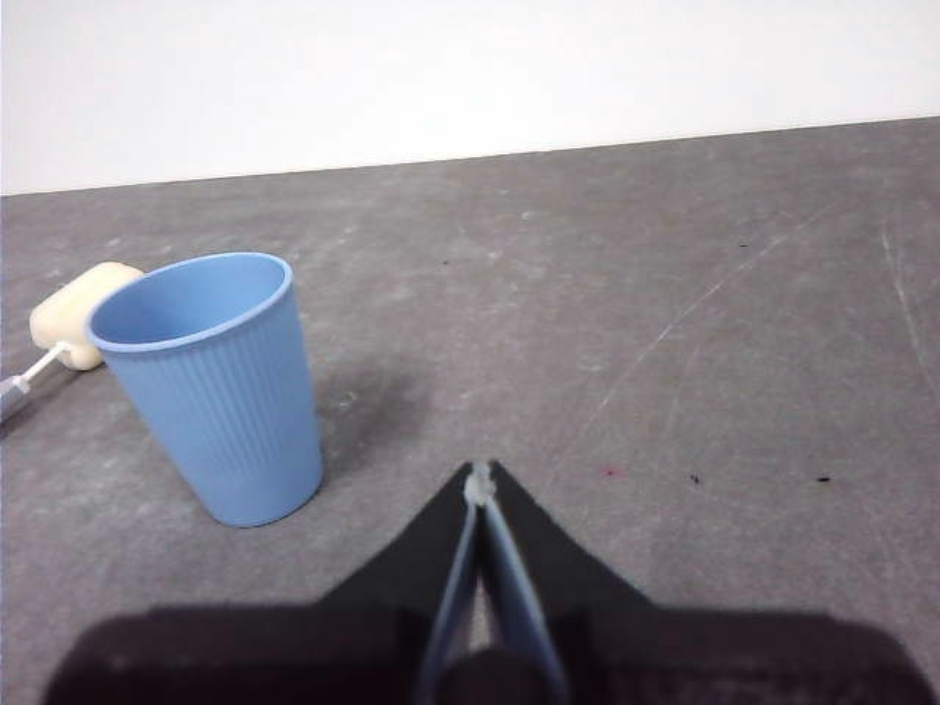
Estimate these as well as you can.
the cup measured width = 7.1 cm
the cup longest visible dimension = 12.2 cm
